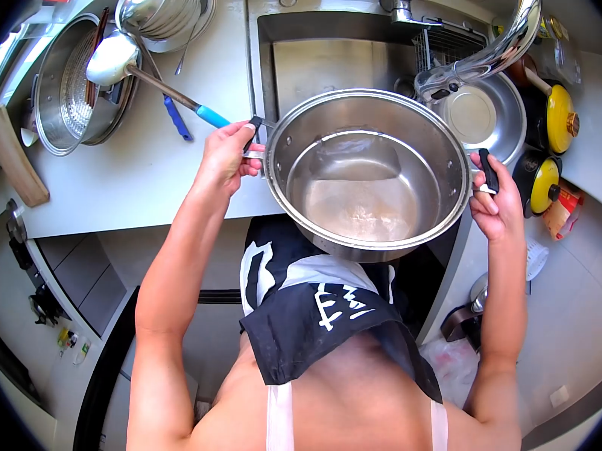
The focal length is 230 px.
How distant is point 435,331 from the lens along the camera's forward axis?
2.967ft

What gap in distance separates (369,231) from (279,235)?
0.22 meters

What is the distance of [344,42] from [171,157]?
2.550ft

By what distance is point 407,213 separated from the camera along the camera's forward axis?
0.43m

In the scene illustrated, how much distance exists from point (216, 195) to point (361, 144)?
12.26 inches

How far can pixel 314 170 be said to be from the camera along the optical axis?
0.47 m

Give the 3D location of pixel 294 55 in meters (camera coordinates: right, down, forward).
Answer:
(-0.024, -0.500, 0.549)

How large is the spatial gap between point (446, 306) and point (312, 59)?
1.08m

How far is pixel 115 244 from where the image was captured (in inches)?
50.85

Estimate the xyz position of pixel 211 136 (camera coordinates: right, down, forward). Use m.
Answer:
(-0.127, -0.124, 0.293)

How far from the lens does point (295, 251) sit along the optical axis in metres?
0.49

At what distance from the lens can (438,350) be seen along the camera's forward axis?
87.0cm

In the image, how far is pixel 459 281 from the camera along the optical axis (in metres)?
0.79

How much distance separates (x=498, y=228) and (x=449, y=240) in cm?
70.6

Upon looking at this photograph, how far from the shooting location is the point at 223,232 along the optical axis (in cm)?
158.5

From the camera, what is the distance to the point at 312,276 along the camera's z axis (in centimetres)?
41.2

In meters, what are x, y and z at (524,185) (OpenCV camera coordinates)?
(0.674, -0.112, 0.443)

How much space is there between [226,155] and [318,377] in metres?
0.29
